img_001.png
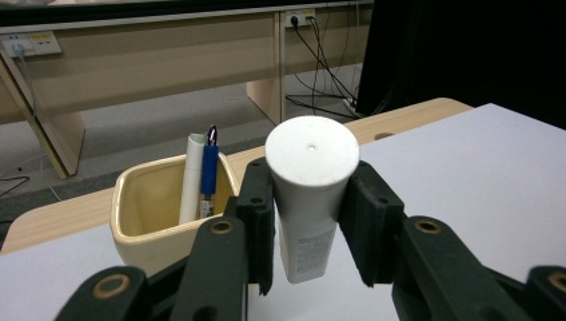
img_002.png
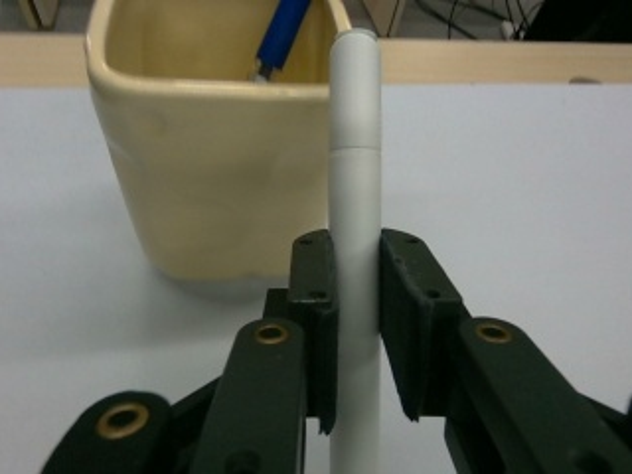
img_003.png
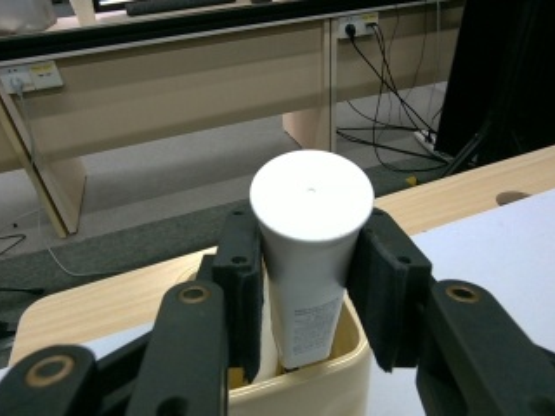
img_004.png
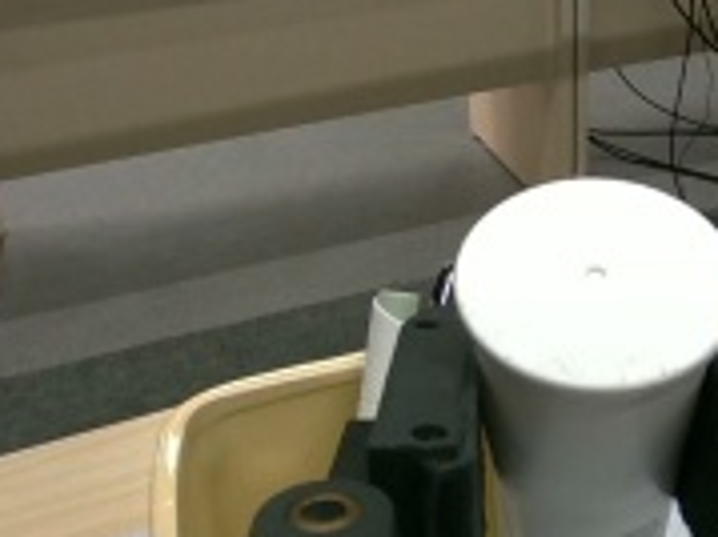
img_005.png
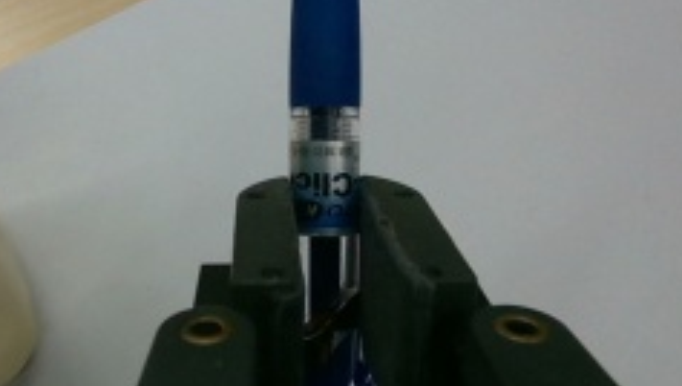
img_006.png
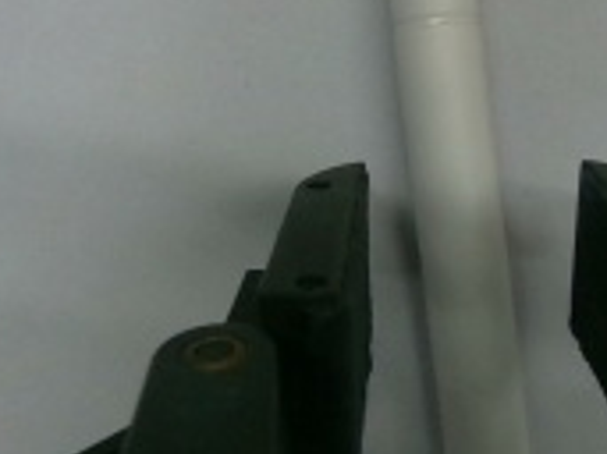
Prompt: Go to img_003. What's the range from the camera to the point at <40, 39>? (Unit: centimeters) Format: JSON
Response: {"result_cm": 87.8}

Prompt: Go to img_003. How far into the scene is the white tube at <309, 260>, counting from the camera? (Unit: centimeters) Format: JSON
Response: {"result_cm": 8.7}

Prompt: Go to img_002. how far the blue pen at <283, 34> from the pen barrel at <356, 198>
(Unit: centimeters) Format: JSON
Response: {"result_cm": 9.6}

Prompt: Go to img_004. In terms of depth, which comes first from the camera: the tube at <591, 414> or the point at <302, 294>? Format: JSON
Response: {"result": "tube at <591, 414>"}

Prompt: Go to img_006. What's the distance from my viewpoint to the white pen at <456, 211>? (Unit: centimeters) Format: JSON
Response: {"result_cm": 11.0}

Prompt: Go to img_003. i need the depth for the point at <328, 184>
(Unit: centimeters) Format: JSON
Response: {"result_cm": 9.1}

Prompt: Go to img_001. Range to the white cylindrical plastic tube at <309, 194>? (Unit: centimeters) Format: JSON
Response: {"result_cm": 8.5}

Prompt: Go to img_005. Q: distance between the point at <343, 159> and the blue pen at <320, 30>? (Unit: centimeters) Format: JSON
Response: {"result_cm": 1.9}

